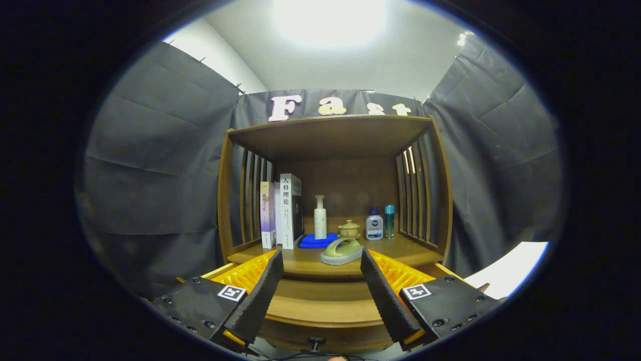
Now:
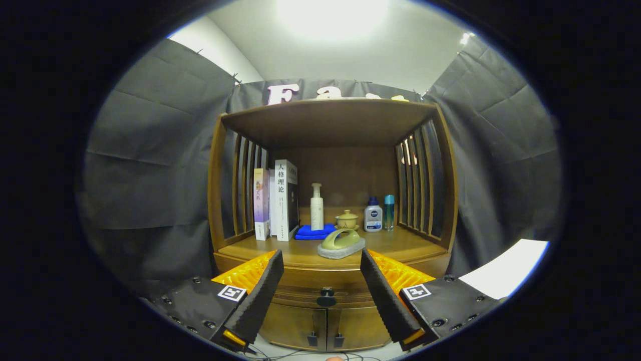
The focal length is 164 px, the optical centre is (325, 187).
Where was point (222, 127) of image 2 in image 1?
[229, 142]
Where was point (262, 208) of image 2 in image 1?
[268, 218]
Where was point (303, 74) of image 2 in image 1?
[305, 85]
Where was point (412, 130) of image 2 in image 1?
[410, 141]
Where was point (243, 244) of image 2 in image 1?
[250, 252]
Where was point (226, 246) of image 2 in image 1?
[234, 254]
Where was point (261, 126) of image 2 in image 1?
[266, 142]
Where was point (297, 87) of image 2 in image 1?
[300, 98]
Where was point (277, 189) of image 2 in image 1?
[282, 201]
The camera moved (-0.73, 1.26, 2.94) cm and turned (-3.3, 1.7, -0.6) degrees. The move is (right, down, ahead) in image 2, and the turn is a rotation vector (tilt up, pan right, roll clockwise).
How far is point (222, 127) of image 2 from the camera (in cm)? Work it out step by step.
Same point in image 1: (229, 142)
Lens distortion: too large to triangulate
Depth: about 33.1 cm
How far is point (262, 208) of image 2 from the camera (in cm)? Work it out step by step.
Same point in image 1: (268, 218)
Lens distortion: too large to triangulate
Depth: about 44.2 cm
